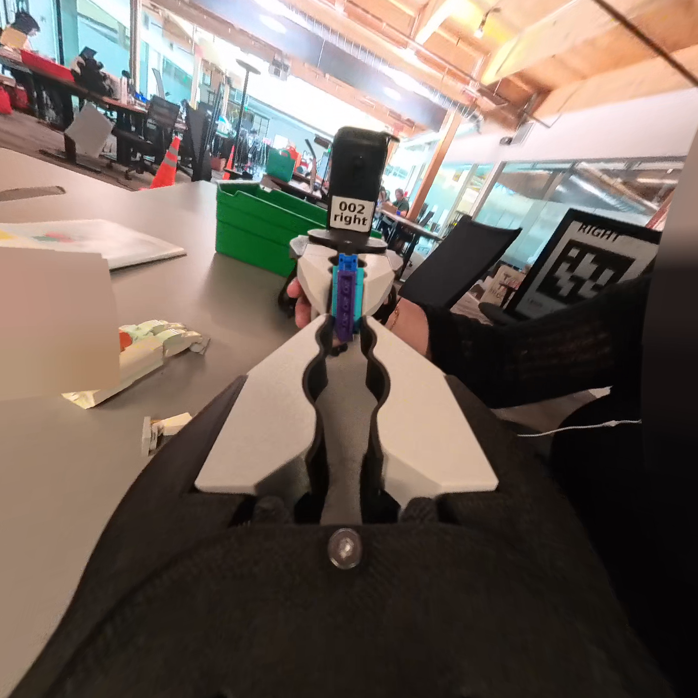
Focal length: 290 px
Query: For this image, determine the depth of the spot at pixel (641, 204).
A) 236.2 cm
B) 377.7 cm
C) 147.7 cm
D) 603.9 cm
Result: B
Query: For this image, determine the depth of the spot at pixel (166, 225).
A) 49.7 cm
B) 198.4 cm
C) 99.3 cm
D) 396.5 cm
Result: A
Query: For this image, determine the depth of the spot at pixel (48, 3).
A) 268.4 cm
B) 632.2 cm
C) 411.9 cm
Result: C
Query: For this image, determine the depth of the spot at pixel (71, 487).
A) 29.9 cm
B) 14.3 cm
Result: B
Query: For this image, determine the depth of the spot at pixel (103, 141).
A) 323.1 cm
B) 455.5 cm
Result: A
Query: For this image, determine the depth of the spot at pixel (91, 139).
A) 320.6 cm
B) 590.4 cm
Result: A
